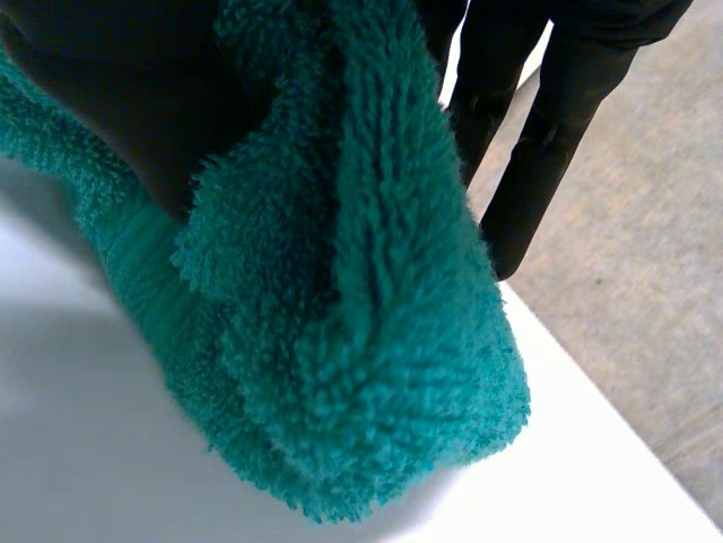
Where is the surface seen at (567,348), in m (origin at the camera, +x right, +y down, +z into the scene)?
(0.296, 0.115, 0.626)

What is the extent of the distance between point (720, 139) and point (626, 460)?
450 millimetres

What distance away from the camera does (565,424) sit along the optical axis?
0.333 m

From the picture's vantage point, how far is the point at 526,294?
689 millimetres

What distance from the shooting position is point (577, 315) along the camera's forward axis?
0.630 meters

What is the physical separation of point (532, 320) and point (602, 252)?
141 mm

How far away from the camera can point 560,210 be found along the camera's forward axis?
69.2 cm

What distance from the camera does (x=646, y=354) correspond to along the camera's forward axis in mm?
560

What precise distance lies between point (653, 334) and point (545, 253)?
187 millimetres

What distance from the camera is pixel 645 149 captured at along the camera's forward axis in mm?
632

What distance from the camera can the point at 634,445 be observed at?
479 mm

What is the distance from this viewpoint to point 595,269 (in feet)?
2.073

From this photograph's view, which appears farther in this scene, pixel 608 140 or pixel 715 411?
pixel 608 140

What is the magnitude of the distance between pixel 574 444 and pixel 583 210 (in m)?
0.452

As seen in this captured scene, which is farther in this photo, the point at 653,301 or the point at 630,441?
the point at 653,301

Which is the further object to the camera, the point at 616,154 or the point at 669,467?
the point at 616,154

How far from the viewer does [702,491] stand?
19.21 inches

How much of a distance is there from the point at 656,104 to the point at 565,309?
0.325 metres

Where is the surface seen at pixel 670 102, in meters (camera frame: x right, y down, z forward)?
(0.445, -0.235, 0.627)

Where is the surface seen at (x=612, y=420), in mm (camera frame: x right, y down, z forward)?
(283, 169, 489)

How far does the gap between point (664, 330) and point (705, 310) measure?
0.161 feet
